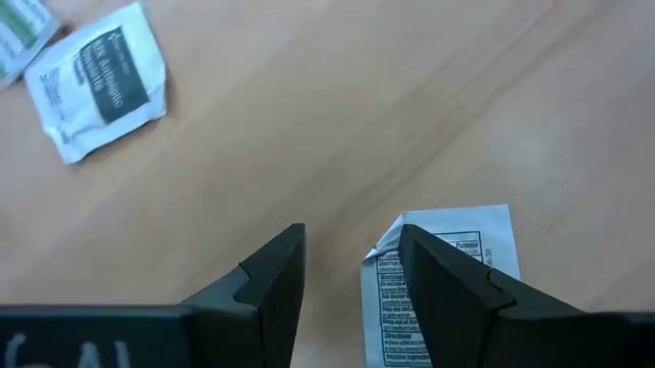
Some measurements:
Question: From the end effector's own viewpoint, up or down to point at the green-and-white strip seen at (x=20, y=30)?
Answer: up

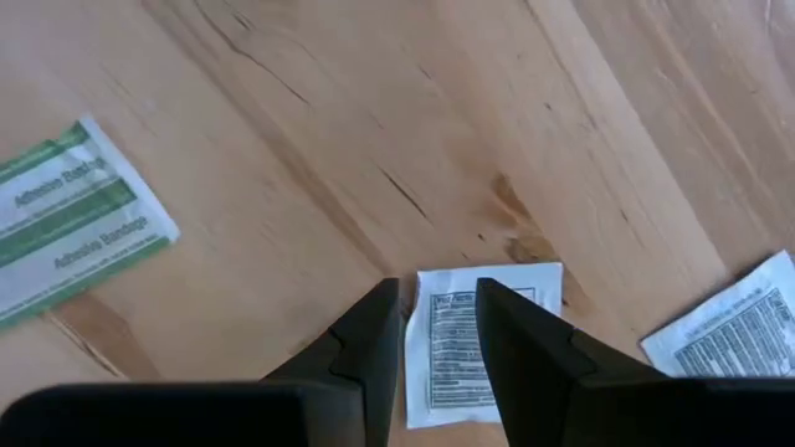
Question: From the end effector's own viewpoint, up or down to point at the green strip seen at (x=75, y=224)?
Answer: up

